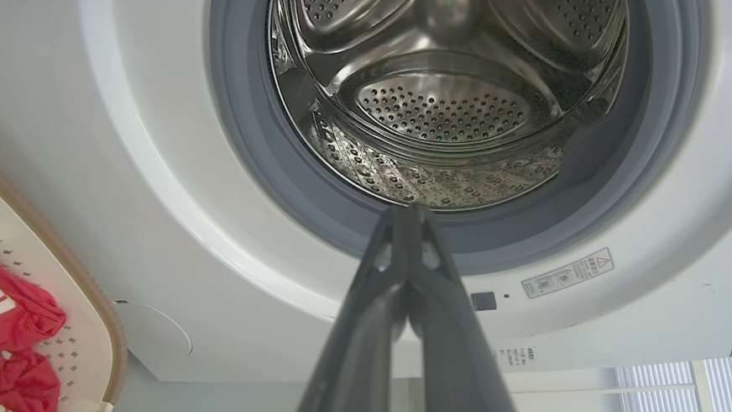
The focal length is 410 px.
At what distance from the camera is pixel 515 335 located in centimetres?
39.9

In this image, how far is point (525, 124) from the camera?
694mm

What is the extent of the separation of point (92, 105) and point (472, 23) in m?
0.505

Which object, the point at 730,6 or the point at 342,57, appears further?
the point at 342,57

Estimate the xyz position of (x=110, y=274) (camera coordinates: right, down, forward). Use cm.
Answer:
(-26.9, 7.2, 46.7)

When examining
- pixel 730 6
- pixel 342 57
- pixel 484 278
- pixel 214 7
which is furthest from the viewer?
pixel 342 57

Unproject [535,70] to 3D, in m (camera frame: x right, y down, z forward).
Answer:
(0.267, -0.215, 0.626)

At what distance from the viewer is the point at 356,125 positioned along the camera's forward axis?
29.63 inches

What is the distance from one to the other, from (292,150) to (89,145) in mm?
164

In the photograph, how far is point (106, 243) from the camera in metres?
0.437

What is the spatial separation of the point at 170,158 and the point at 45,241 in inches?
4.96

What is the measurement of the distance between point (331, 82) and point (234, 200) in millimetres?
397

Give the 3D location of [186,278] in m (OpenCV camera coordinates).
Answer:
(-0.181, 0.074, 0.443)

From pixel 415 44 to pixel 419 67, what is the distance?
1.44 inches

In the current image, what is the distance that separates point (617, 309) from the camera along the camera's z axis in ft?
1.153

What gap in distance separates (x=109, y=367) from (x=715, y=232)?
0.545 metres

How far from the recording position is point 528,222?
366 millimetres

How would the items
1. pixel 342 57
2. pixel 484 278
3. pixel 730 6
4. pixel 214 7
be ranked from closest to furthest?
pixel 730 6
pixel 214 7
pixel 484 278
pixel 342 57

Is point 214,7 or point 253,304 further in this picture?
point 253,304

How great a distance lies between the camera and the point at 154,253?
430 mm

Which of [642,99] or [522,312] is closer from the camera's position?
[642,99]

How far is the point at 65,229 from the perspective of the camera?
0.438 metres

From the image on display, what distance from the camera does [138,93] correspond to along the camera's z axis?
13.72 inches
